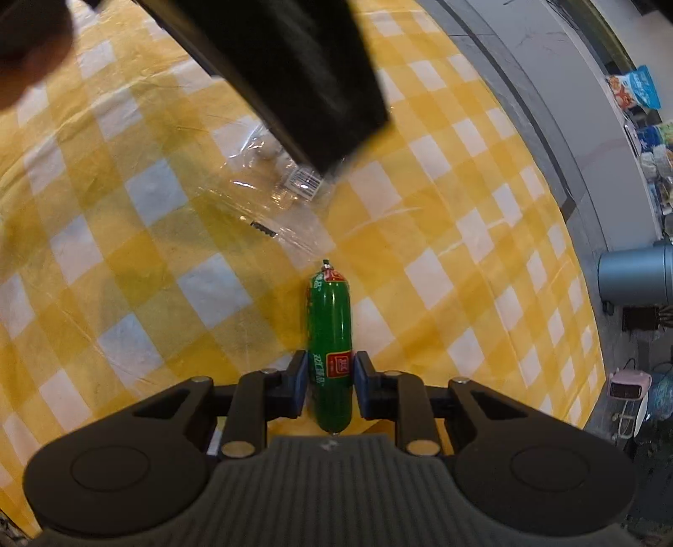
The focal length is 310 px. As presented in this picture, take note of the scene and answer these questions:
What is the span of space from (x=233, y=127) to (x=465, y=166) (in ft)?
0.58

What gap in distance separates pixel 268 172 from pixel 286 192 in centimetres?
1.7

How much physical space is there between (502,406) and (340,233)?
140mm

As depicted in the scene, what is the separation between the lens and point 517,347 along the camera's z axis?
23.8 cm

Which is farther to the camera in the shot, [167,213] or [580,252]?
[580,252]

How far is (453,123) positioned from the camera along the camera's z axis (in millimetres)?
227

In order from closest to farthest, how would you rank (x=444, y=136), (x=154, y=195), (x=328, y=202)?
(x=154, y=195), (x=328, y=202), (x=444, y=136)

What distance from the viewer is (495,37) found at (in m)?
0.88

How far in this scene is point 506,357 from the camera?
0.765 feet

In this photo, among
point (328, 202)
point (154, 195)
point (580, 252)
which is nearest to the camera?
point (154, 195)

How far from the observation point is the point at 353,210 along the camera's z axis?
0.19 m

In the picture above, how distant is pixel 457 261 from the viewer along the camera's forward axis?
0.22 metres

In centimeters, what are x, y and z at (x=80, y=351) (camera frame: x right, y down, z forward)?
(-14.7, 3.8, 13.8)

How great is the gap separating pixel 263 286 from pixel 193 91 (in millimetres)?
138

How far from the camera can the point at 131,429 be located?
0.06 m

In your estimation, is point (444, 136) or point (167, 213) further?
point (444, 136)

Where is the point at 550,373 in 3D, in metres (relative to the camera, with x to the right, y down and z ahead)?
(0.220, 0.088, 0.256)

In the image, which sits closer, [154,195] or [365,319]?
[154,195]

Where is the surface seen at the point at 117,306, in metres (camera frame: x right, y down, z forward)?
(-0.121, 0.011, 0.147)

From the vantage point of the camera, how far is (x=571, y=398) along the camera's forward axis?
0.27 m

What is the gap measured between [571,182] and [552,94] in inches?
14.51

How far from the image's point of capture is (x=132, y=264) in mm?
151

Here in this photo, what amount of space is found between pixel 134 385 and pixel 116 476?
13.1 cm
